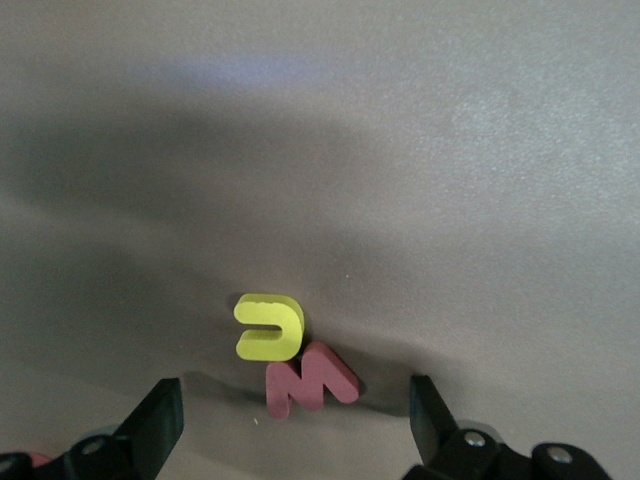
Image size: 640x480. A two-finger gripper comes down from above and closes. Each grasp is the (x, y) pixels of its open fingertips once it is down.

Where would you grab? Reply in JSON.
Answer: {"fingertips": [[224, 272], [347, 424]]}

